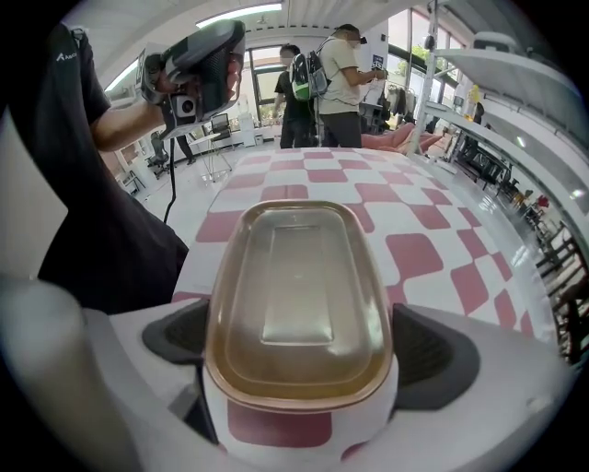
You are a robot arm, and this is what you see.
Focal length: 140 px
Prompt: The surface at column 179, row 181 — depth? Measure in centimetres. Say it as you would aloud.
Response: two hundred thirty-two centimetres

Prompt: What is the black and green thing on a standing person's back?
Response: It is a backpack.

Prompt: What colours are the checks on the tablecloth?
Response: Dark red and white

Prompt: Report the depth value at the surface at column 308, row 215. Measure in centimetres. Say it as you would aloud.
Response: fourteen centimetres

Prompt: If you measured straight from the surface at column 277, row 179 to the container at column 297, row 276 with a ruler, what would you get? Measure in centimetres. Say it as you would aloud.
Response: twenty-four centimetres

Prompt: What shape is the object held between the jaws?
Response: Rectangular with rounded corners

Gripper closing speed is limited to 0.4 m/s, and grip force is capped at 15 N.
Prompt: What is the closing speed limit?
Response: 0.4 m/s

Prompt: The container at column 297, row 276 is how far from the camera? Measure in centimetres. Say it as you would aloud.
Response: twelve centimetres

